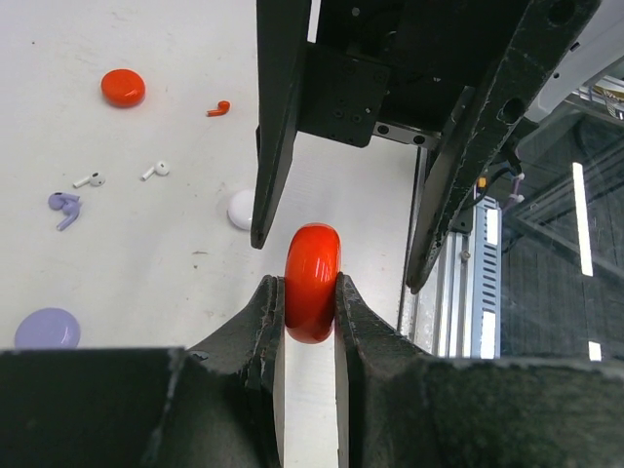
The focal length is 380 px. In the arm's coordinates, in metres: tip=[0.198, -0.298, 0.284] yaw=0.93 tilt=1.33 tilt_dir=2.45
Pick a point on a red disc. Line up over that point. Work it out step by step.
Red disc: pixel (313, 262)
Spot straight below the gripper: (312, 284)
Gap right in the image: about -0.002 m
Gap up in the image: about 0.003 m
Image right, in the arm's axes = (cos(yaw), sin(yaw)) = (cos(0.93), sin(0.93)) = (0.598, 0.802)
Image up, in the arm's axes = (-sin(yaw), cos(yaw)) = (-0.802, 0.598)
Move = gap right * image right + gap up * image up = -0.002 * (0.598, 0.802) + 0.003 * (-0.802, 0.598) = (-0.004, 0.000) m
Target = tip + move = (0.198, -0.298) + (-0.004, 0.000) = (0.194, -0.298) m
Length of the move = sqrt((-0.004)^2 + 0.000^2) = 0.004 m
Already lined up (within 0.02 m)? 0.004 < 0.02, so yes
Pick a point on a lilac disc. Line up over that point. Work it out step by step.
Lilac disc: pixel (51, 329)
Spot straight below the gripper: (312, 284)
Gap right in the image: about -0.193 m
Gap up in the image: about 0.022 m, after correcting for the viewing angle (in raw pixels, the point is below the landing spot)
Image right, in the arm's axes = (cos(yaw), sin(yaw)) = (cos(0.93), sin(0.93)) = (0.598, 0.802)
Image up, in the arm's axes = (-sin(yaw), cos(yaw)) = (-0.802, 0.598)
Move = gap right * image right + gap up * image up = -0.193 * (0.598, 0.802) + 0.022 * (-0.802, 0.598) = (-0.133, -0.142) m
Target = tip + move = (0.198, -0.298) + (-0.133, -0.142) = (0.065, -0.440) m
Length of the move = sqrt((-0.133)^2 + (-0.142)^2) = 0.195 m
Already lined up (within 0.02 m)? 0.195 >= 0.02, so no
